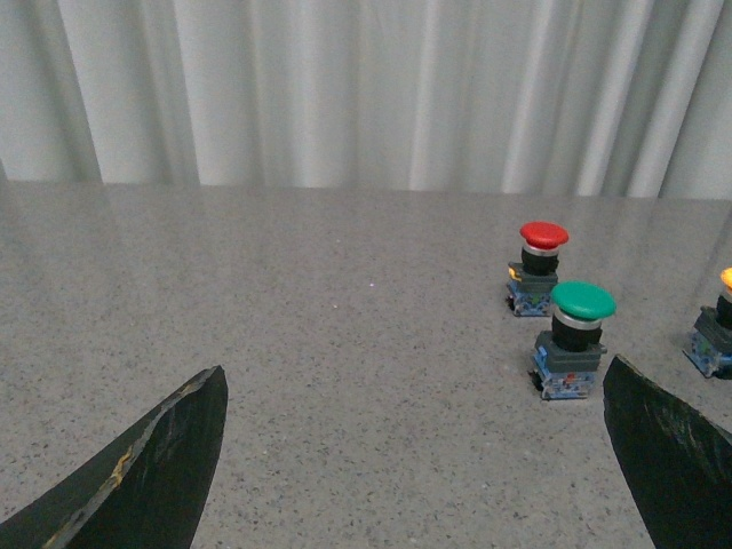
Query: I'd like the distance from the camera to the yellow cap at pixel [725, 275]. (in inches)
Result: 12.2 in.
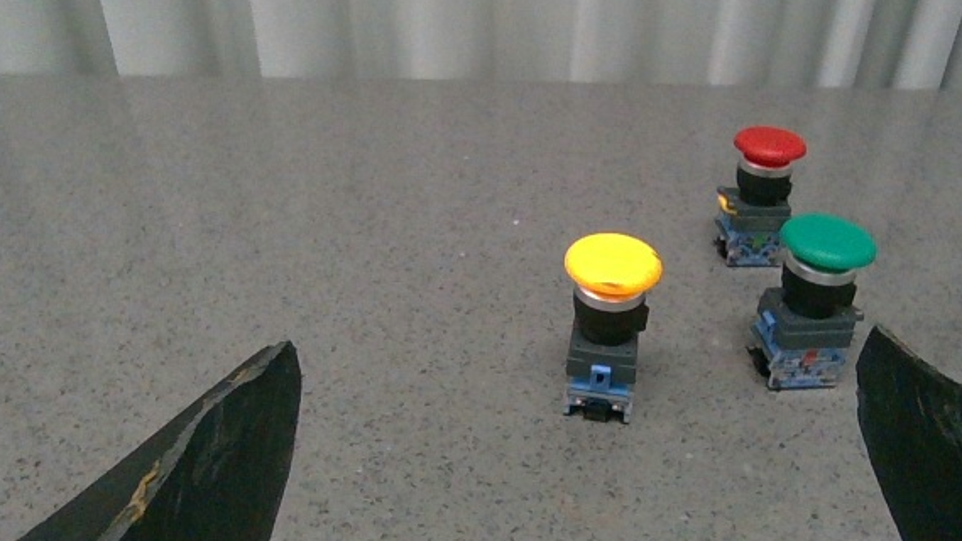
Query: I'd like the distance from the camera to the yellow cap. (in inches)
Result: 10.4 in.
